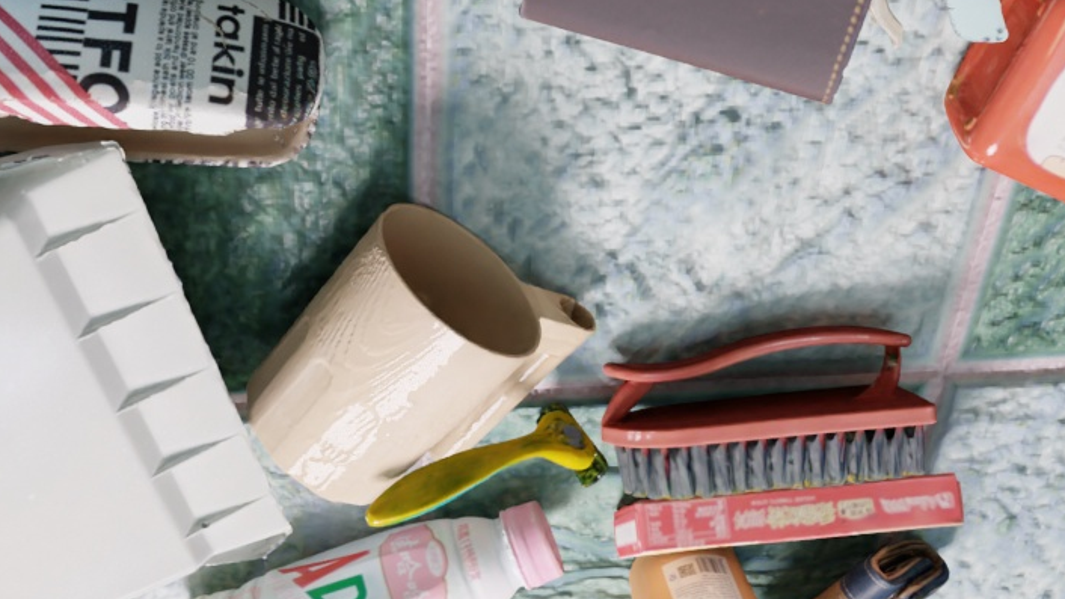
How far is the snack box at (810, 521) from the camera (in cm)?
67.2
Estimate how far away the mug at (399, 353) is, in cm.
59.6
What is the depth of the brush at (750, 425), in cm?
63.8
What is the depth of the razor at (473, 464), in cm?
60.8
